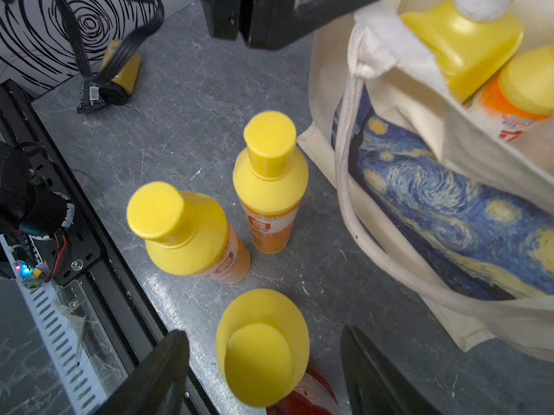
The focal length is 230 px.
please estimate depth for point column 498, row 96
20.4cm.

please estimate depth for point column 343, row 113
17.3cm.

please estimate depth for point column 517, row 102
19.6cm.

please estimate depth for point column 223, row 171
38.1cm.

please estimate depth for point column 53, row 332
29.8cm.

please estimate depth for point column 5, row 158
24.0cm.

